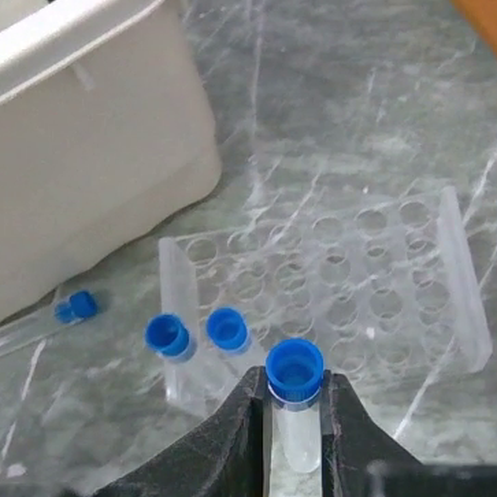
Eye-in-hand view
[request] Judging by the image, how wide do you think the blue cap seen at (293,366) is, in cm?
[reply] I'd say 1.3 cm.
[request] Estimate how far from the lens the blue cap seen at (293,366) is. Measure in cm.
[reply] 13.8 cm or so.
